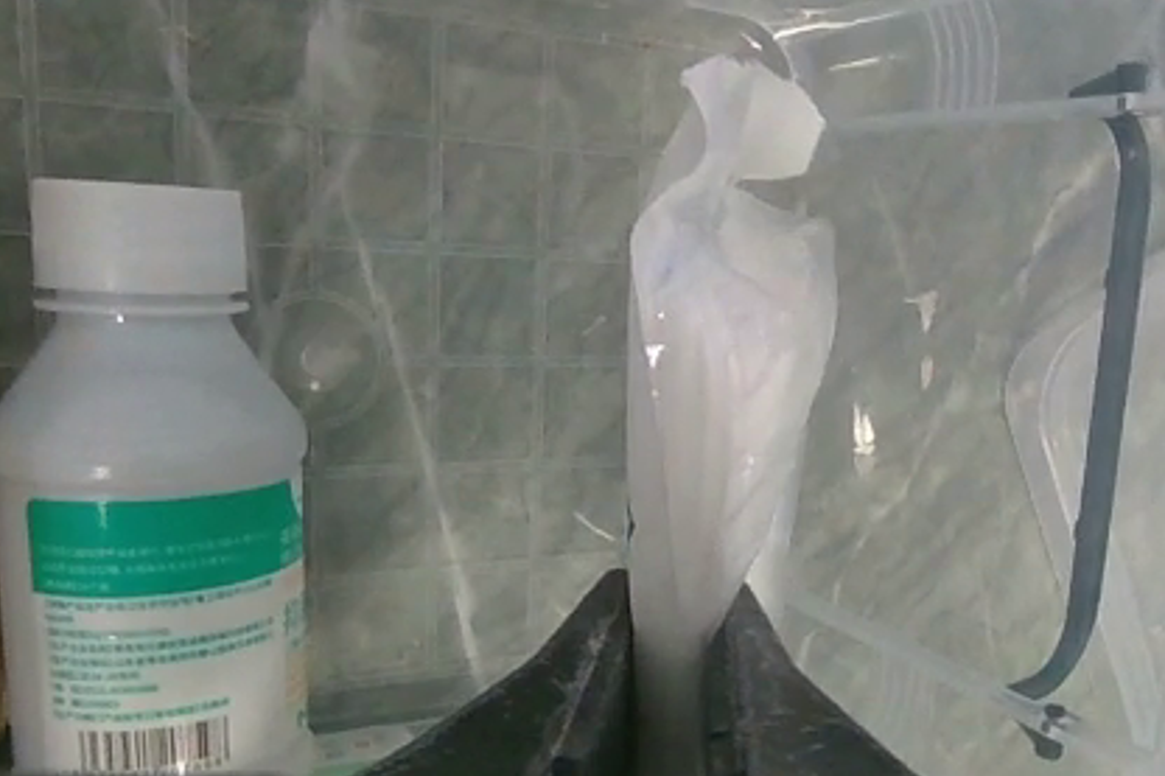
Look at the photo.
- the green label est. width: 0.5 in
